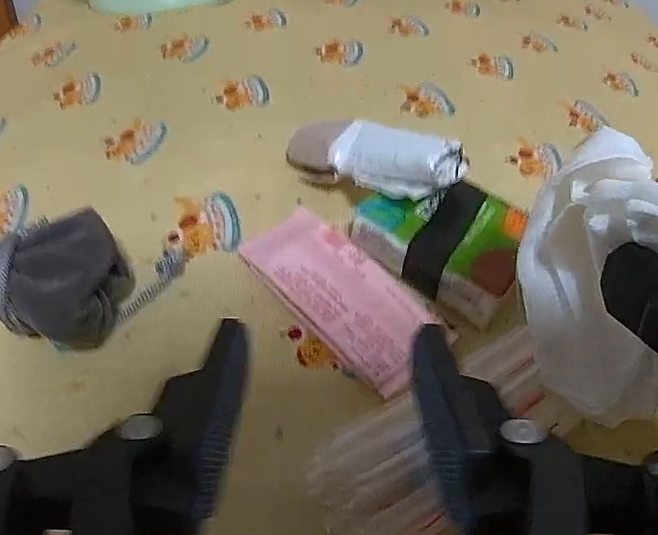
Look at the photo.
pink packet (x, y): (336, 295)
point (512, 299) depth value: 0.210 metres
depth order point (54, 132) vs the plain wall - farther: Can't see any plain wall
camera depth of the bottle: Not found
